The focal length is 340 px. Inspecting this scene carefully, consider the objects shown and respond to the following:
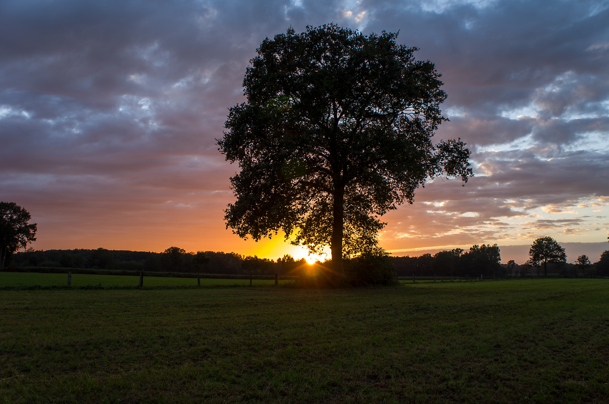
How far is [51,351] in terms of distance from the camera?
20.0ft

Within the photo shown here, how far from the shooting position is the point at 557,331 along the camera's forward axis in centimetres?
805

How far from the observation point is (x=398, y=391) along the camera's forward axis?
4500mm

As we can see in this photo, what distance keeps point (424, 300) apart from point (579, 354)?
8775 millimetres

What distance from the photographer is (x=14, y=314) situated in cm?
973

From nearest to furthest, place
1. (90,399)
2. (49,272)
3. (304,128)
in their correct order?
(90,399) → (304,128) → (49,272)

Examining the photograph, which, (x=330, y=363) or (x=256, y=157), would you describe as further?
(x=256, y=157)

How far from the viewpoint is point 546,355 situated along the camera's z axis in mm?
6098

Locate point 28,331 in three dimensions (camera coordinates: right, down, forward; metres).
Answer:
(-6.20, 2.91, 7.58)

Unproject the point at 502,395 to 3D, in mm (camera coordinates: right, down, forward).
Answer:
(2578, 2527, 4391)

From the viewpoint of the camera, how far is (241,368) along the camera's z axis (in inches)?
210

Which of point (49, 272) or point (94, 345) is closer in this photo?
point (94, 345)

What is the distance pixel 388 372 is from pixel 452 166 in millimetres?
22841

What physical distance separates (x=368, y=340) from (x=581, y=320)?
6.99 meters

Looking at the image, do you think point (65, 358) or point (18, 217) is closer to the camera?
point (65, 358)

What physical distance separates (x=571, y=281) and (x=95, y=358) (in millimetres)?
56400

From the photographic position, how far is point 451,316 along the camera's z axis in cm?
1030

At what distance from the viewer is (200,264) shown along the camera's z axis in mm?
71625

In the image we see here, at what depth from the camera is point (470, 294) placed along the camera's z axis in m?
17.8

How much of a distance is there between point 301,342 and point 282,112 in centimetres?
1840

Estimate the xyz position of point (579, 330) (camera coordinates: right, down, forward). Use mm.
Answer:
(6712, 3137, 8227)

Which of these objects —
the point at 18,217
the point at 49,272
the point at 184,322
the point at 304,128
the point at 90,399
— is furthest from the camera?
the point at 18,217

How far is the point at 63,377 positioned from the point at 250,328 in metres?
4.03
